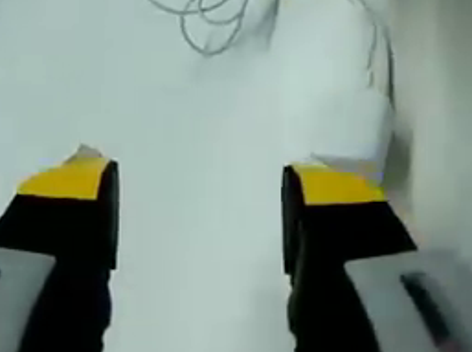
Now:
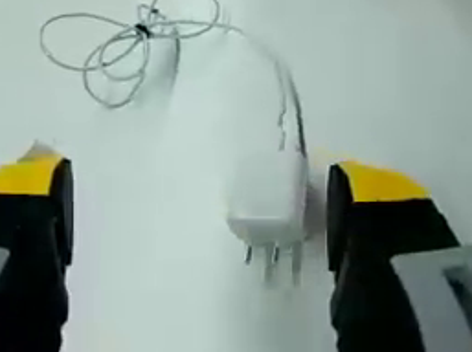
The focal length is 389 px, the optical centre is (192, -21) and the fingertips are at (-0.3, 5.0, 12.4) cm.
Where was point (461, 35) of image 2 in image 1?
out of view
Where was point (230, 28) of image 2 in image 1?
out of view
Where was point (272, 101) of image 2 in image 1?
[365, 50]
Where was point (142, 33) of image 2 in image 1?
out of view
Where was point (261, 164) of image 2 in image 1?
[344, 113]
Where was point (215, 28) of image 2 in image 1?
out of view
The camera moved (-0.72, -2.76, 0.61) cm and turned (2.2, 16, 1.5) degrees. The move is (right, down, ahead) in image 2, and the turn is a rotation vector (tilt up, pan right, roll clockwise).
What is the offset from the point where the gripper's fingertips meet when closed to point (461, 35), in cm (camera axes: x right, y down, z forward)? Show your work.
Same point in image 1: out of view, so can't triangulate
Depth ≈ 22.4 cm
Right of the camera ≈ 19.0 cm
Down from the camera ≈ 4.0 cm
From the fingertips = (right, down, depth) - fingertips = (19.0, 4.0, 22.4) - (-0.3, 5.0, 12.4) = (19.3, -1.0, 10.0) cm
Would the fingertips close on that exact spot? no
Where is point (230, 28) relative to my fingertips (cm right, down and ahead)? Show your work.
Same point in image 1: out of view, so can't triangulate
Depth ≈ 31.8 cm
Right of the camera = (x - centre x) × depth / focal length = (230 - 192) × 31.8 / 389 = 3.1 cm
Down from the camera = (y - centre y) × depth / focal length = (28 - (-21)) × 31.8 / 389 = 4.0 cm
From the fingertips = (right, down, depth) - fingertips = (3.1, 4.0, 31.8) - (-0.3, 5.0, 12.4) = (3.4, -1.0, 19.4) cm
Would the fingertips close on that exact spot? no
